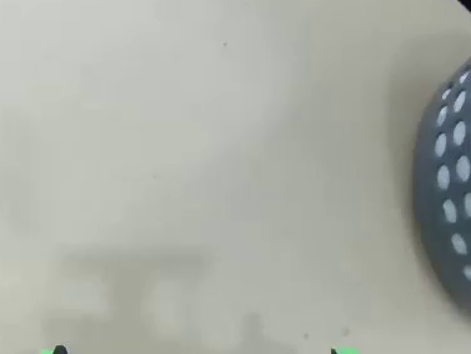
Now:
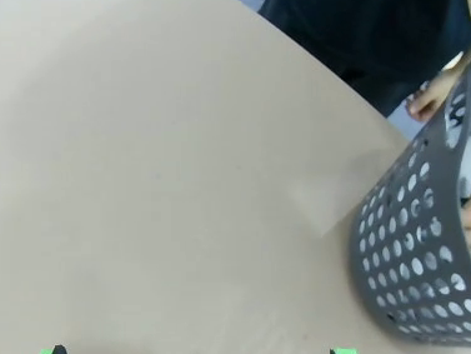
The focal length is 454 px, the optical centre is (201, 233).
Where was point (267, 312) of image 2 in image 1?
[284, 295]
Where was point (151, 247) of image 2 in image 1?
[74, 191]
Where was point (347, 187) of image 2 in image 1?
[404, 80]
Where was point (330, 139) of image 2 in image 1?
[372, 7]
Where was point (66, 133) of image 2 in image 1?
out of view
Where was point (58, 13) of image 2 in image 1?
out of view
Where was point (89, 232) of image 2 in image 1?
out of view
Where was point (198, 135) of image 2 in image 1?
out of view
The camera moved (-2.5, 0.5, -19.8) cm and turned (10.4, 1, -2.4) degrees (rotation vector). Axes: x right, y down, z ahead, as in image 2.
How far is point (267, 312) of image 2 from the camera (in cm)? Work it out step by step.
Same point in image 1: (284, 295)
Lens distortion: small
Without the rotation = (284, 295) rotated by (-10.4, -1, 2.4) degrees = (275, 385)
Disparity in y = 385 - 312 = 73 px
Pixels from centre = 385 - 233 = 152 px
Depth = (focal length · move down - pixels from centre · move ahead) / disparity = (454 · 0.5 - 152 · (-19.8)) / 73 = (227 - (-3009.6)) / 73 = 3236.6 / 73 = 44.3 cm
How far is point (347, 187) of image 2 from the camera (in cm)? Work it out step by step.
Same point in image 1: (404, 80)
Lens distortion: too large to triangulate
Estimated depth ≈ 50.4 cm
